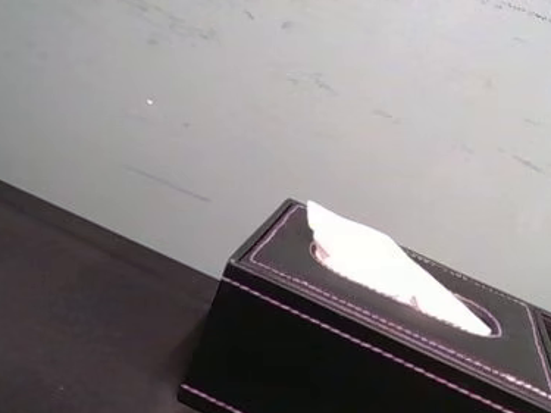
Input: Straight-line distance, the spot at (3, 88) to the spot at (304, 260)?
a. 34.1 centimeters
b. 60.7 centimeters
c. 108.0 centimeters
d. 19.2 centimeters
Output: b
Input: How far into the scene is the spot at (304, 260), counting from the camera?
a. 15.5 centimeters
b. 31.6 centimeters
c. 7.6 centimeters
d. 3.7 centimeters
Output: b
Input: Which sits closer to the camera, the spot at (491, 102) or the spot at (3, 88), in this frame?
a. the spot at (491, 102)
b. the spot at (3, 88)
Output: a
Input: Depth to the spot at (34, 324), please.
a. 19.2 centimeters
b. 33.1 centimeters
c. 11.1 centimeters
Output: b
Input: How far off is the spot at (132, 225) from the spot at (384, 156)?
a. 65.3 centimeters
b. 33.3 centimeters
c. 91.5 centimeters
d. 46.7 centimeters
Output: b
